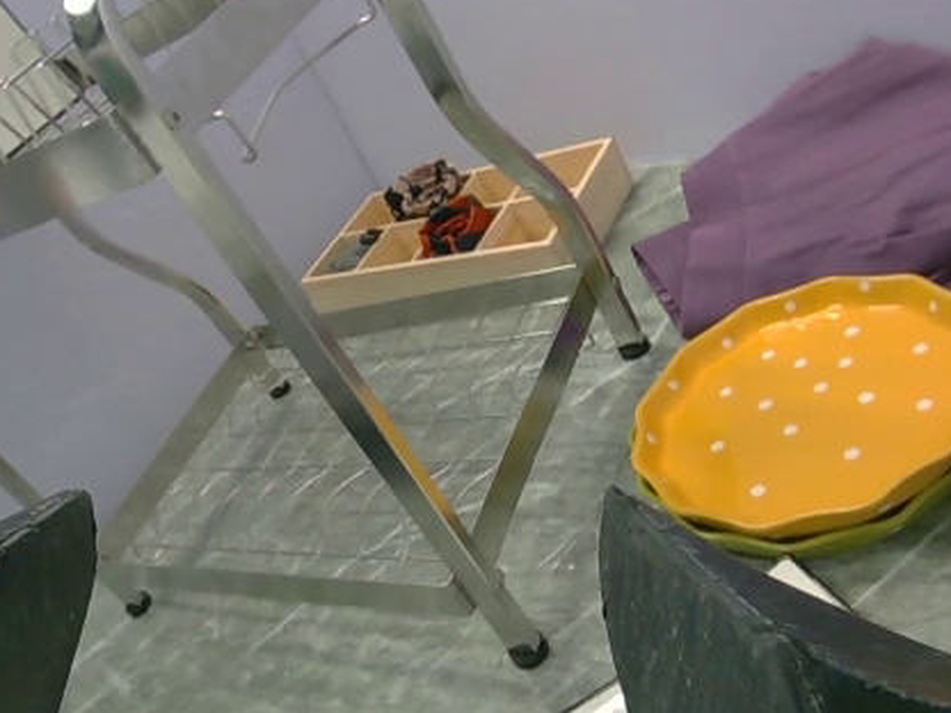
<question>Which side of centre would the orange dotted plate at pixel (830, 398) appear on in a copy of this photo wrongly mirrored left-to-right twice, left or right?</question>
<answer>right</answer>
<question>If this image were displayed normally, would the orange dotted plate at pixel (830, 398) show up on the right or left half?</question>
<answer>right</answer>
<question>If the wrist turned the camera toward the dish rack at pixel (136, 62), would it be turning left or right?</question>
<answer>left</answer>
